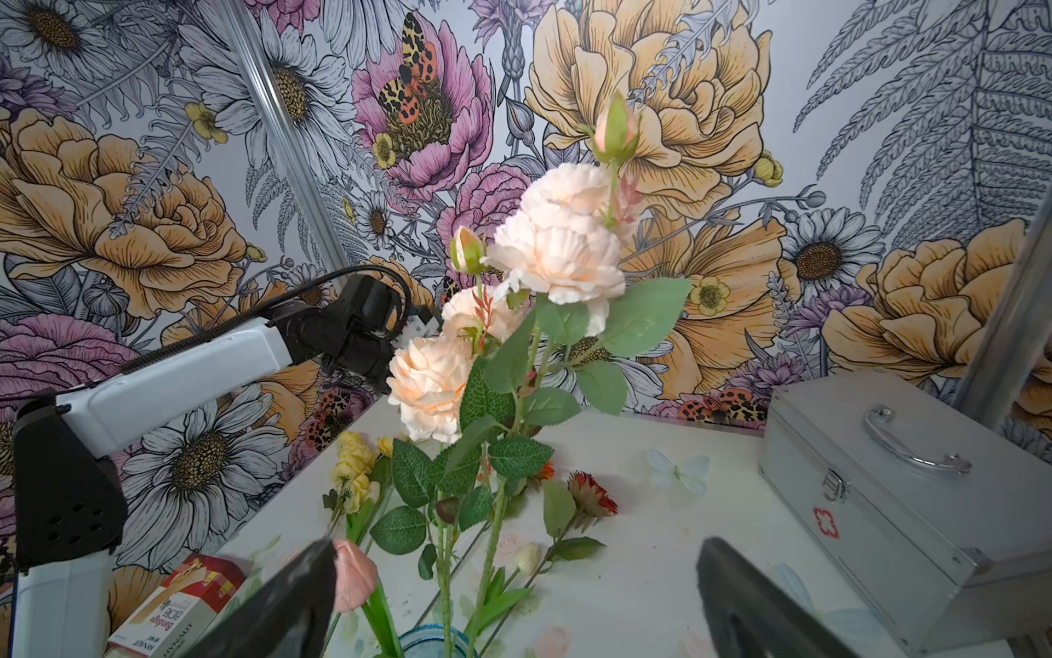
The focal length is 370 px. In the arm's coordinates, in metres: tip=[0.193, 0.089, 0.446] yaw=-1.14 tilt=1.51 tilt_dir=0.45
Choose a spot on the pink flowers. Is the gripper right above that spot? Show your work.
Pink flowers: at (561, 256)
Where the gripper would land: below the picture
Gap right in the picture: about 0.026 m
Gap up in the picture: about 0.107 m
Picture right, in the arm's axes = (cos(yaw), sin(yaw)) = (cos(-1.14), sin(-1.14)) = (0.418, -0.909)
Picture up, in the arm's axes = (-sin(yaw), cos(yaw)) = (0.909, 0.418)
Move = gap right * picture right + gap up * picture up = 0.026 * (0.418, -0.909) + 0.107 * (0.909, 0.418) = (0.108, 0.021) m
New position = tip + move = (0.193, 0.089) + (0.108, 0.021) = (0.301, 0.110) m
Length of the move = sqrt(0.108^2 + 0.021^2) = 0.110 m
Lined up (within 0.02 m)? 0.110 >= 0.02, so no
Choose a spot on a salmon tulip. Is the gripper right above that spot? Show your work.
Salmon tulip: at (352, 574)
Where the gripper would land: below the picture
Gap right in the picture: about -0.143 m
Gap up in the picture: about 0.086 m
Picture right, in the arm's axes = (cos(yaw), sin(yaw)) = (cos(-1.14), sin(-1.14)) = (0.418, -0.909)
Picture up, in the arm's axes = (-sin(yaw), cos(yaw)) = (0.909, 0.418)
Move = gap right * picture right + gap up * picture up = -0.143 * (0.418, -0.909) + 0.086 * (0.909, 0.418) = (0.018, 0.166) m
New position = tip + move = (0.193, 0.089) + (0.018, 0.166) = (0.211, 0.255) m
Length of the move = sqrt(0.018^2 + 0.166^2) = 0.167 m
Lined up (within 0.02 m)? 0.167 >= 0.02, so no
